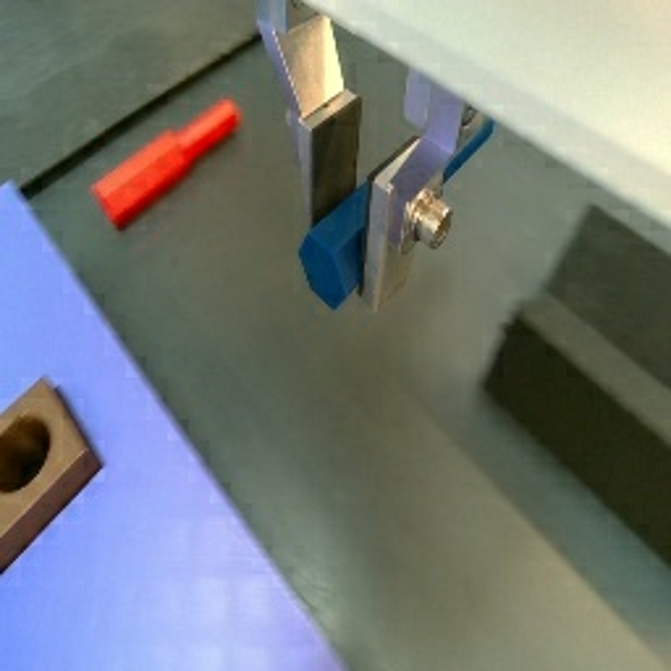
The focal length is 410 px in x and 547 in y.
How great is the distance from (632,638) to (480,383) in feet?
0.310

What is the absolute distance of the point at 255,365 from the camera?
21.3 centimetres

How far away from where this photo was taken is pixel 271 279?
0.777 feet

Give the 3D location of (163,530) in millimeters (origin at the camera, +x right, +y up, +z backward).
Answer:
(-51, -45, -127)

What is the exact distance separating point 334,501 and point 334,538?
1.2cm

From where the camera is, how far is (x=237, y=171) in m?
0.276

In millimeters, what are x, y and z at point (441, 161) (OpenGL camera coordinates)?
(29, 34, -105)

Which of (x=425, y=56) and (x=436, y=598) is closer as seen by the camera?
(x=425, y=56)

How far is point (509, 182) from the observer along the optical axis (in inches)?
10.52

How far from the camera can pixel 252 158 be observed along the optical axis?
28.1 centimetres

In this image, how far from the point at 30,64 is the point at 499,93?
0.312 m

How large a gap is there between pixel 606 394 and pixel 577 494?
1.88 inches

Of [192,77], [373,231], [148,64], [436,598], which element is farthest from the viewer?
[192,77]

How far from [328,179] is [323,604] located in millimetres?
124

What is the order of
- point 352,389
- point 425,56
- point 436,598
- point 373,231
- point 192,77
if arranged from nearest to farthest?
point 425,56 → point 373,231 → point 436,598 → point 352,389 → point 192,77

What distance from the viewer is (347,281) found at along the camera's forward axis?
0.444 ft

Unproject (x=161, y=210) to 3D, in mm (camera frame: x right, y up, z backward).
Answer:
(-107, 61, -262)

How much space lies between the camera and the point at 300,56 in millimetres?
120

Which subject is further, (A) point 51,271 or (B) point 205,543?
(A) point 51,271

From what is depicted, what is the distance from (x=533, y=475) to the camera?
0.186 m

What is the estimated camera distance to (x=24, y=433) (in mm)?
136

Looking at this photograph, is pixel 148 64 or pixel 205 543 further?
pixel 148 64

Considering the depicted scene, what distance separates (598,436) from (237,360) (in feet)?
0.545
